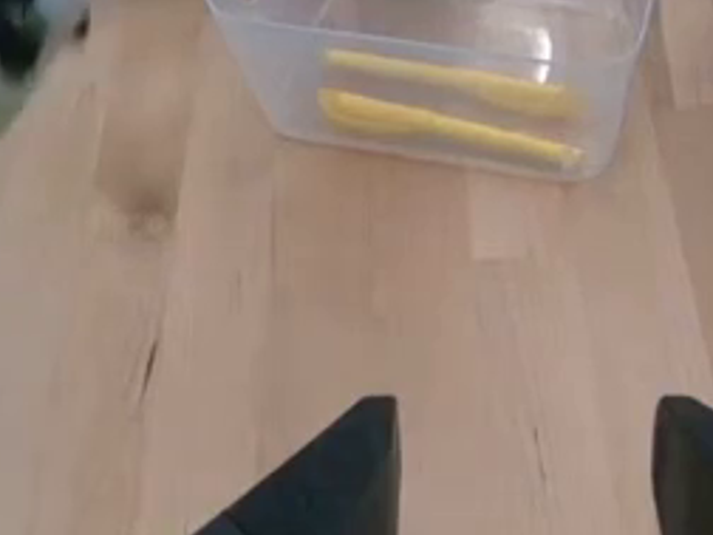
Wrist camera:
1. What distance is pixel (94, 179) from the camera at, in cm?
48.0 cm or so.
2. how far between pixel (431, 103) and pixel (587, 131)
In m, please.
Approximately 0.073 m.
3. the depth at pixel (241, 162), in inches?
Its depth is about 18.5 in.
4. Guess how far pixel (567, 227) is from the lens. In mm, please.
418 mm from the camera.
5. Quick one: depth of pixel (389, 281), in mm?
About 416 mm.
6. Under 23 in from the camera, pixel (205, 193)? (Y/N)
Y
